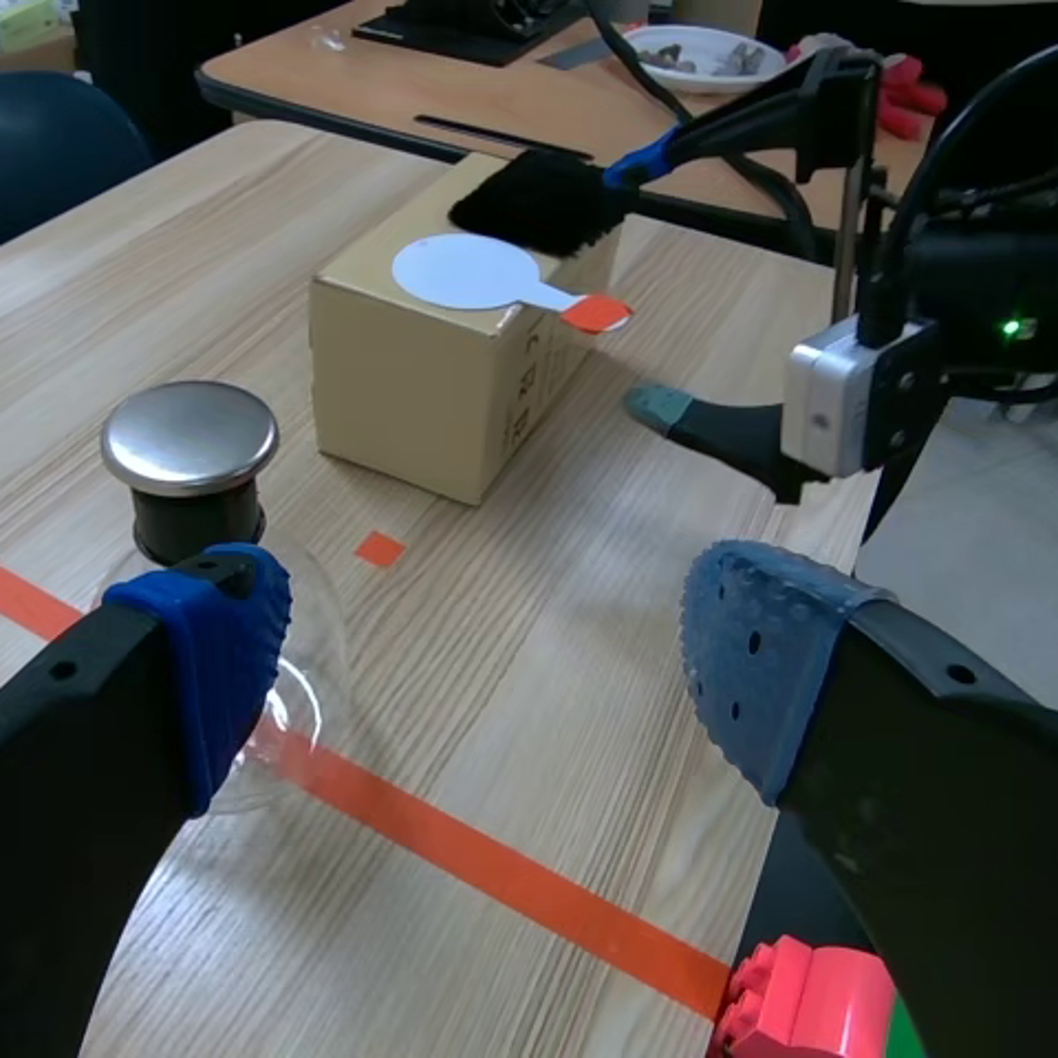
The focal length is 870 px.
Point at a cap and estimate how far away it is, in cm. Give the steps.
Position in the image: (190, 437)
Edge pixels: (127, 485), (278, 444)
Apparent size = sqrt((278 - 127)**2 + (485 - 444)**2) = 156 px
Physical size ~ 4.2 cm
Depth = focal length * physical size / apparent size = 870 * 4.2 / 156 = 23.4 cm
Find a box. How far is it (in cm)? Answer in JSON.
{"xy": [433, 386], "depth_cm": 40.6}
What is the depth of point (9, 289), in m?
0.570
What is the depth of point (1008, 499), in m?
1.640
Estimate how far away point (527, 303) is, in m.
0.390
